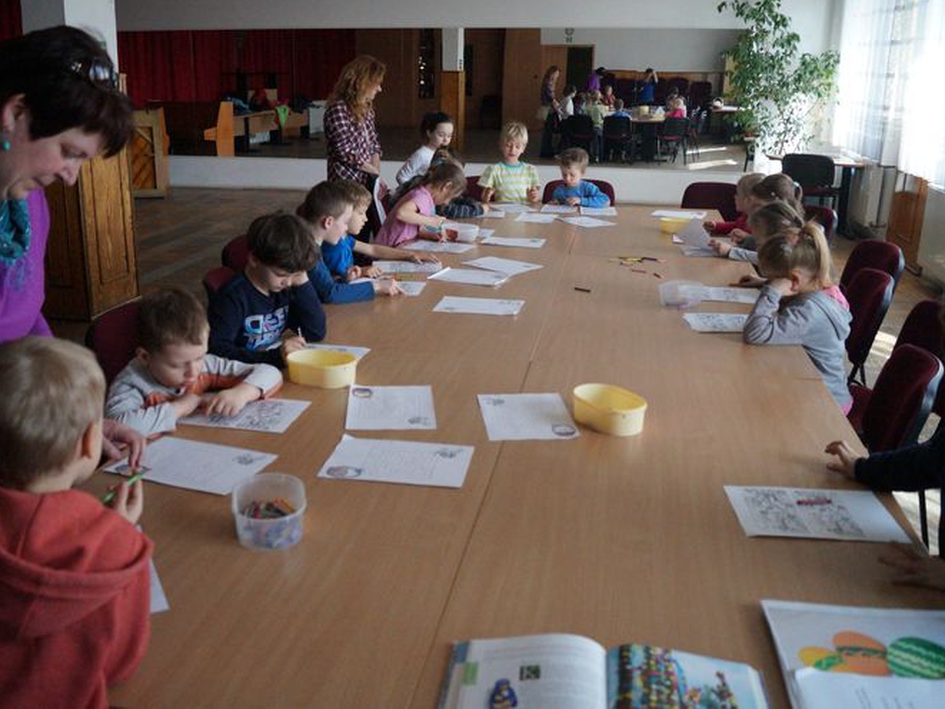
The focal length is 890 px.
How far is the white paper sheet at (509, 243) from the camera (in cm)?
447.7
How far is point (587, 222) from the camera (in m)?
5.125
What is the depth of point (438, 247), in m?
4.324
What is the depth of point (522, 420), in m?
2.172
